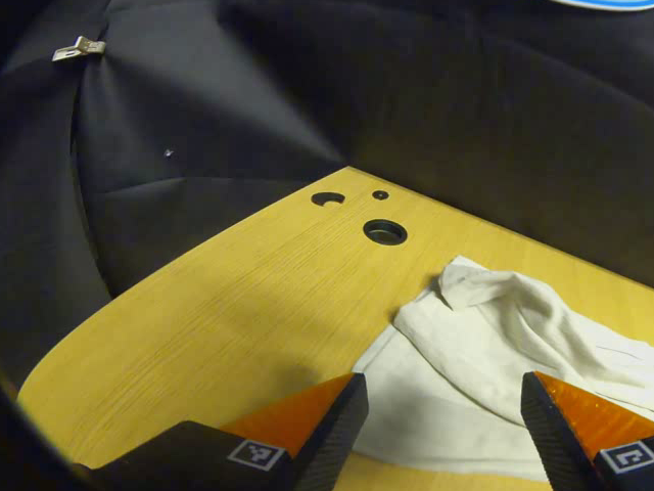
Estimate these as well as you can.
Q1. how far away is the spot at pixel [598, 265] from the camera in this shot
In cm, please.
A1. 33.4 cm

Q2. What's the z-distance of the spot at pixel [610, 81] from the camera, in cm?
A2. 18.2 cm

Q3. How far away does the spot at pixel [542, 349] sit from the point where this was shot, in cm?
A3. 21.5 cm

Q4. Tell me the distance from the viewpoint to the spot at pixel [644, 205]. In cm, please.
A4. 23.7 cm

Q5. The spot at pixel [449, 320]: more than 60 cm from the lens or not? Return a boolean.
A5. false

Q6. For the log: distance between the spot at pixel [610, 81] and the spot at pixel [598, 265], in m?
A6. 0.291 m

